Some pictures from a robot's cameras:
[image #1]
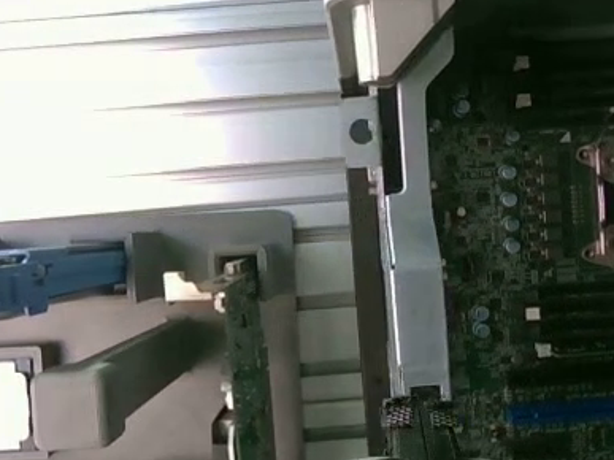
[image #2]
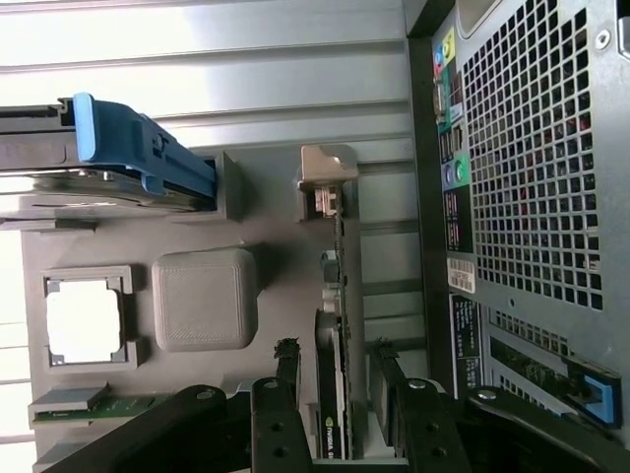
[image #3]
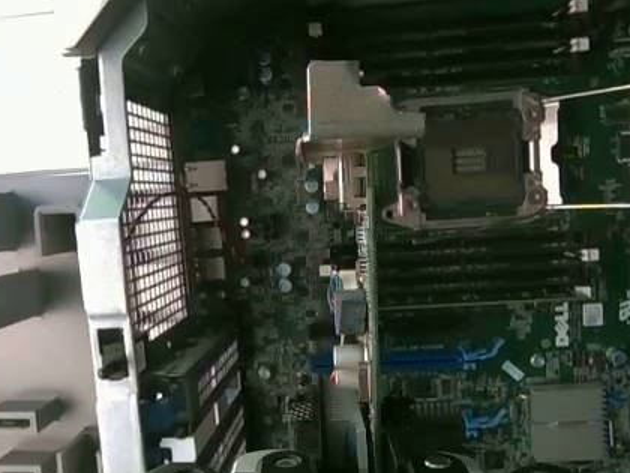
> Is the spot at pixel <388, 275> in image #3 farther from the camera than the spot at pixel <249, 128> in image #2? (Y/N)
Y
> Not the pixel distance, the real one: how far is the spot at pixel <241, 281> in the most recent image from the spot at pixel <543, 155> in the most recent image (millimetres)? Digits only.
189
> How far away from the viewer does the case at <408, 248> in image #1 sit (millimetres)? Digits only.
206
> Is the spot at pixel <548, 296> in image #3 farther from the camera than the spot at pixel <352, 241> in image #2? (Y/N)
Y
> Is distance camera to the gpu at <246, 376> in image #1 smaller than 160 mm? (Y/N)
N
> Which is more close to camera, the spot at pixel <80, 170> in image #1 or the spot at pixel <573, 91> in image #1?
spot at pixel <573, 91> in image #1
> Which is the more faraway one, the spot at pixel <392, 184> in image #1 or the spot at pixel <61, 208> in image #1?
spot at pixel <61, 208> in image #1
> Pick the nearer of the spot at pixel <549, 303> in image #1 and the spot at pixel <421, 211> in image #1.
spot at pixel <421, 211> in image #1
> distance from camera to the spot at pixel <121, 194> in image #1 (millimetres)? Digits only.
387
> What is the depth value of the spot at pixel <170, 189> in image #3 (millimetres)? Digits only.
315
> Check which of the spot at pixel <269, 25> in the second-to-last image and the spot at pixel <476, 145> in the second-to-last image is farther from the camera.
spot at pixel <269, 25> in the second-to-last image
